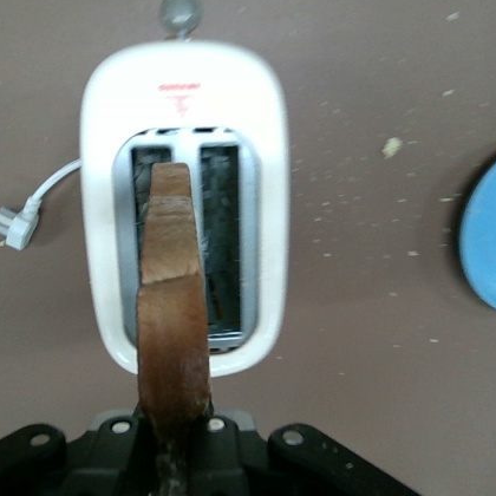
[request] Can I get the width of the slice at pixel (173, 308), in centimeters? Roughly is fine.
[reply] Approximately 2 cm.
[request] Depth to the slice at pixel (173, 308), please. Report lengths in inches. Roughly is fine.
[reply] Maybe 5 in.
